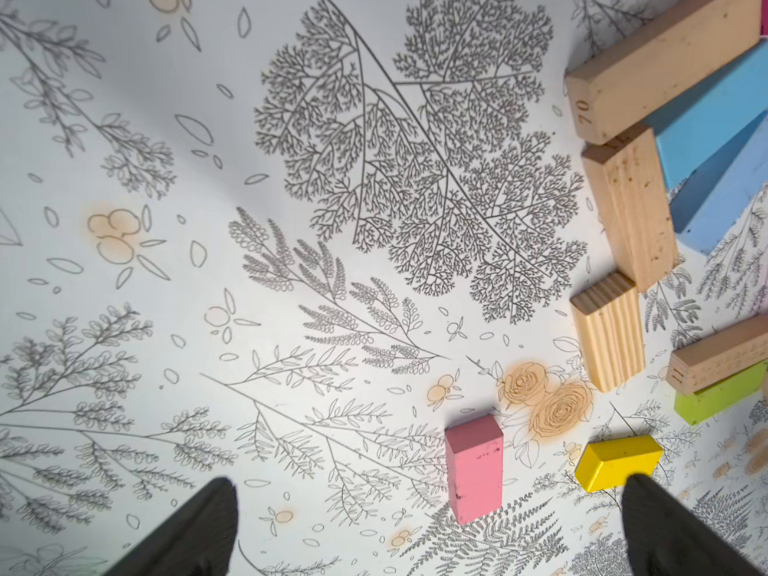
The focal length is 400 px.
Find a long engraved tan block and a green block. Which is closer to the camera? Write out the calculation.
Long engraved tan block: at (695, 38), depth ≈ 14.5 cm
Green block: at (703, 404), depth ≈ 26.4 cm
Compare the depths: 14.5 < 26.4
Answer: long engraved tan block
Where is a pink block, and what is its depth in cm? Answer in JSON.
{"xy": [475, 441], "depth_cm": 20.7}
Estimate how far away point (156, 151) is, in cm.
11.9
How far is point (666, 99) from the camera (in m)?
0.152
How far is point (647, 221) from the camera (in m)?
0.176
